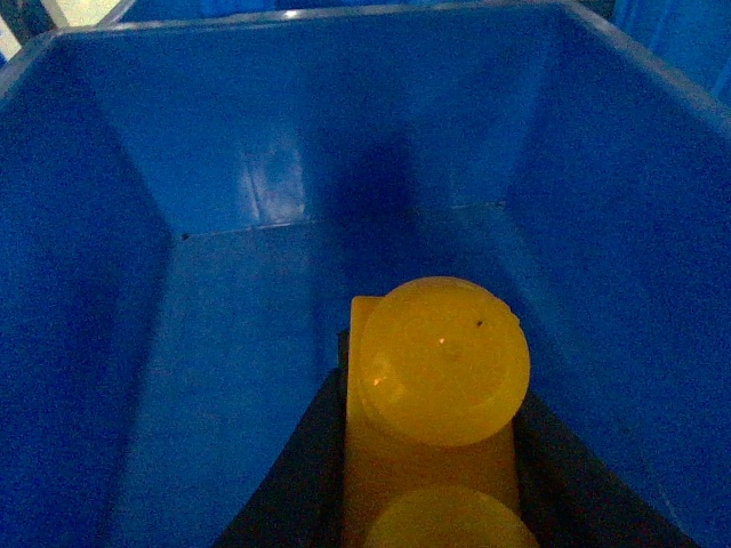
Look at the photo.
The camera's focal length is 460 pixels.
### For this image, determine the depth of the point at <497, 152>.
388 mm

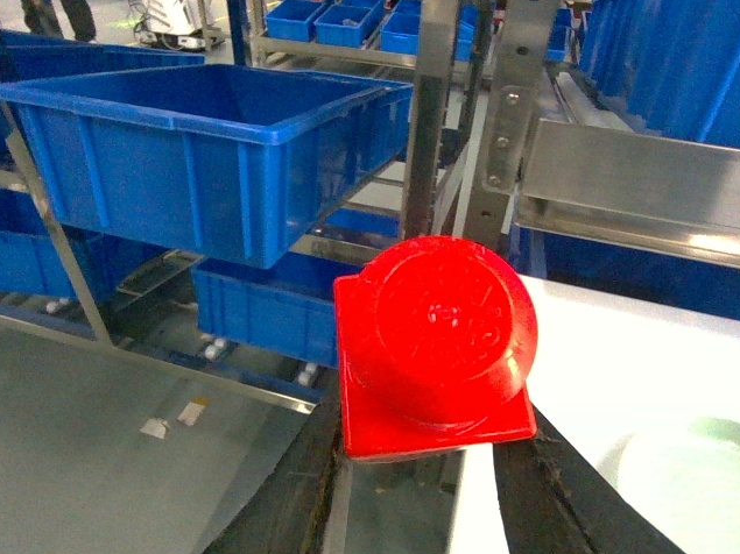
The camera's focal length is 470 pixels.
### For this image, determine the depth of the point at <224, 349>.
1062 mm

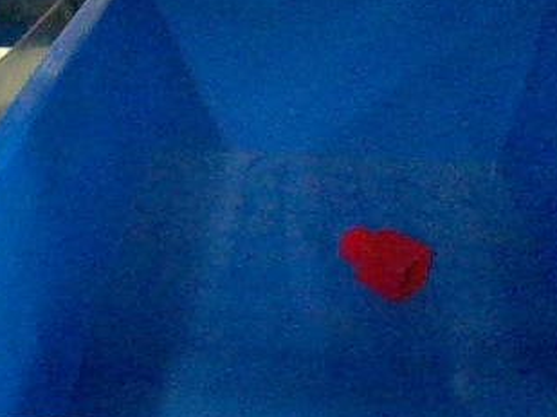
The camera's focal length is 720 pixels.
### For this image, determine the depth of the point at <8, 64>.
766 mm

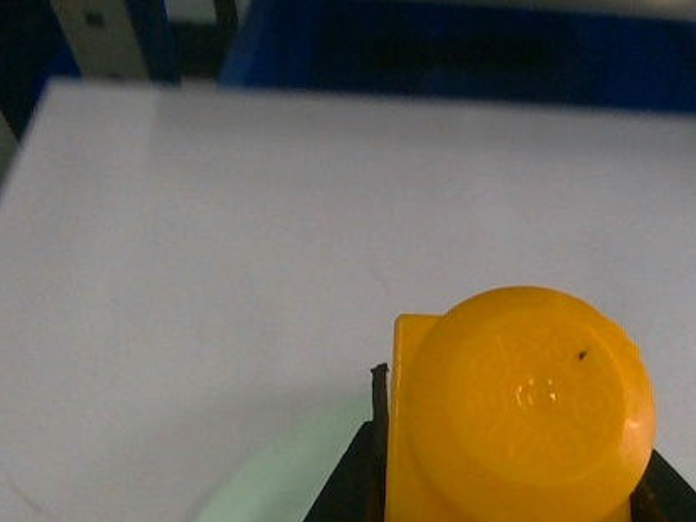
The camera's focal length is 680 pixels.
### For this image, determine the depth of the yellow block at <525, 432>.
68 mm

